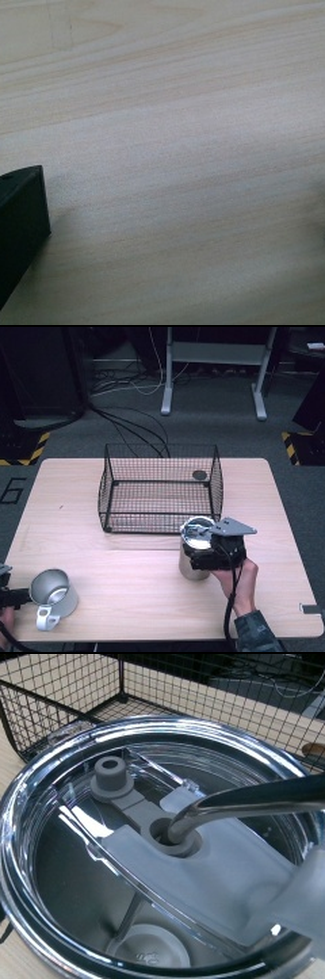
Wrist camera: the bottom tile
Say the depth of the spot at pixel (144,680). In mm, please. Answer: I'd estimate 498 mm.
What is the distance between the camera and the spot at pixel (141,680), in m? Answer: 0.50 m or so.
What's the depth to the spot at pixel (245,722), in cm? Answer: Maybe 43 cm.
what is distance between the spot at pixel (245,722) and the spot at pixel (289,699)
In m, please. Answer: 1.55 m
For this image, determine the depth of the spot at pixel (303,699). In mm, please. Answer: 1769 mm.
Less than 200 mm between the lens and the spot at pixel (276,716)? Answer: no
